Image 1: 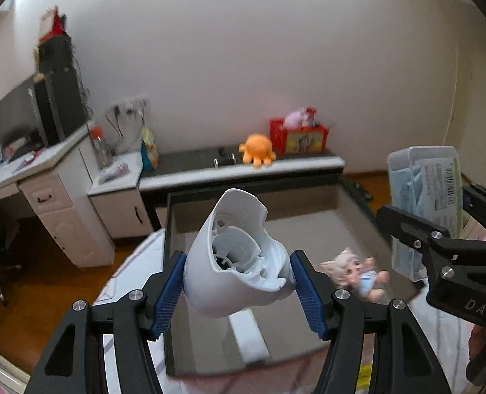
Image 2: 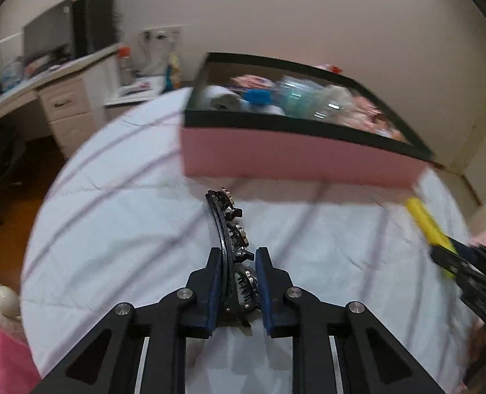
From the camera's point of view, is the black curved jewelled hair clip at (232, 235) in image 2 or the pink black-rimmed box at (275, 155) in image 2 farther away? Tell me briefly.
Looks like the pink black-rimmed box.
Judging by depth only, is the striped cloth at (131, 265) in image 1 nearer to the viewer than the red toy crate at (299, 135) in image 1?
Yes.
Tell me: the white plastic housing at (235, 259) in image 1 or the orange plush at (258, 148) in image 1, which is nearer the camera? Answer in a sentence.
The white plastic housing sits closer.
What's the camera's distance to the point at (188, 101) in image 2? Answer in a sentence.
I'd estimate 14.0 cm.
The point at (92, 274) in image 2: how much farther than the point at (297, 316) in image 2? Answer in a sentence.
The point at (92, 274) in image 2 sits 3.1 cm further back.
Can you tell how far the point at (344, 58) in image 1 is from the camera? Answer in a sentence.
Its depth is about 107.2 cm.
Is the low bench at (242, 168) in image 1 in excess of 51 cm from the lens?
Yes.
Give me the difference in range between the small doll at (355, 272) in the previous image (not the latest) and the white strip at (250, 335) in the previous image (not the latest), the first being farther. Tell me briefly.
4.8 cm farther.
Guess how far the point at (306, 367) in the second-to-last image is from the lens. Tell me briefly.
14.8 cm or so.
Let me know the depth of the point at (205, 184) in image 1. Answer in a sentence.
It's roughly 98.8 cm from the lens.
